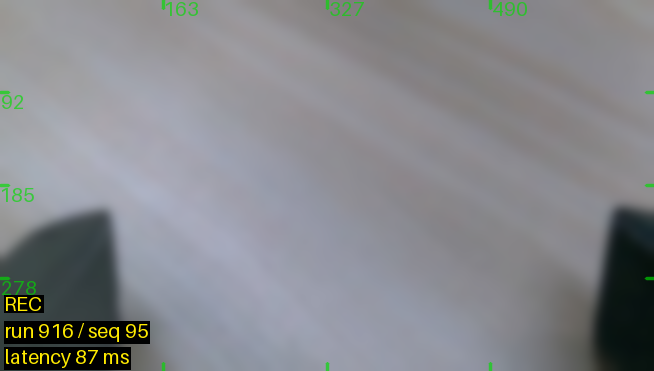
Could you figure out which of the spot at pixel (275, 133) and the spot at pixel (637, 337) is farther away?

The spot at pixel (275, 133) sits farther back.

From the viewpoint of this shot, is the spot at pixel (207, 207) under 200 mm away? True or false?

True

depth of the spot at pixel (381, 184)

Depth: 121 mm.

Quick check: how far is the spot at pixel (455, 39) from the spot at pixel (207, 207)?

It's about 64 mm.

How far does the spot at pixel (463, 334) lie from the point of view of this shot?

It's roughly 107 mm from the lens.

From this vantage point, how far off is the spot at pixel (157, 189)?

119 mm or so.

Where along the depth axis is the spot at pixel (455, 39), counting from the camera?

Somewhere near 139 mm.

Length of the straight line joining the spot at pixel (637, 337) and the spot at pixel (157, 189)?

Roughly 82 mm.

